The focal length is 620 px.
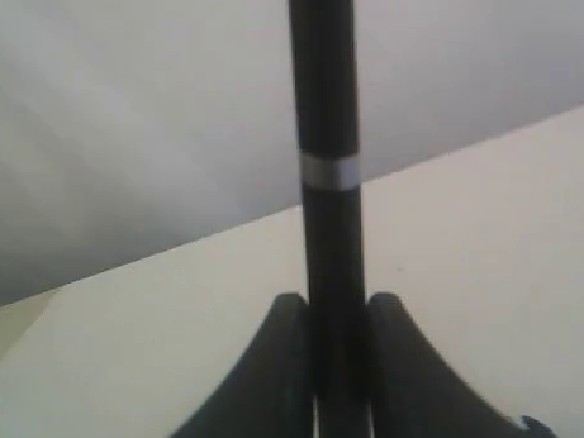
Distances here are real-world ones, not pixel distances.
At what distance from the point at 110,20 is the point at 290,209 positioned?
29.7 centimetres

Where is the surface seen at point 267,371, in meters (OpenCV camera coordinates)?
(-0.003, 0.022, 0.091)

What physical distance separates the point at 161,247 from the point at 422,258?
58.1 cm

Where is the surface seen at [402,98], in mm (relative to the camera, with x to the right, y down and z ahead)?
(117, -128, 649)

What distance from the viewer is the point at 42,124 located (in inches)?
34.76

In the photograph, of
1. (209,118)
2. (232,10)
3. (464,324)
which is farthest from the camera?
(209,118)

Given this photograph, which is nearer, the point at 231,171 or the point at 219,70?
the point at 219,70

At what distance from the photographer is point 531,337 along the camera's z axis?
365mm

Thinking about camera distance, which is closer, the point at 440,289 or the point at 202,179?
the point at 440,289

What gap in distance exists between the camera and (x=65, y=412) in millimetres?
713

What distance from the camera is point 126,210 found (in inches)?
37.55

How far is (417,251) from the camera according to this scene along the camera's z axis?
50.2cm

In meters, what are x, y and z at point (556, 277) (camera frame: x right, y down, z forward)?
(0.164, 0.036, 0.384)

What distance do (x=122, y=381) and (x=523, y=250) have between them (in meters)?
0.447

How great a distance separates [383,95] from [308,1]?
58.7cm

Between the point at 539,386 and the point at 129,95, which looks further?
the point at 129,95

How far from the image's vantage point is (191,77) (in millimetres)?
731

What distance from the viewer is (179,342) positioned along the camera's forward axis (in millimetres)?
661

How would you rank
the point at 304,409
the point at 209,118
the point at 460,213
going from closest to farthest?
1. the point at 304,409
2. the point at 460,213
3. the point at 209,118

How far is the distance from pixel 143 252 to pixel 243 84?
405 mm

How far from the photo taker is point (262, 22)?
0.645 meters

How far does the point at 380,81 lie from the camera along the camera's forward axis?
0.645 metres

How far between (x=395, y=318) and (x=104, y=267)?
3.396 feet
